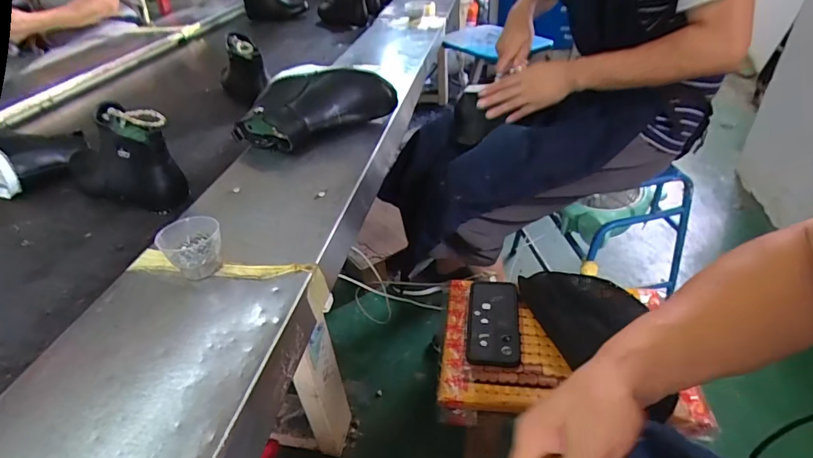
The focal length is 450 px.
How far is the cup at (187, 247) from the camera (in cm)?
50.3
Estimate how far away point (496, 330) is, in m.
0.72
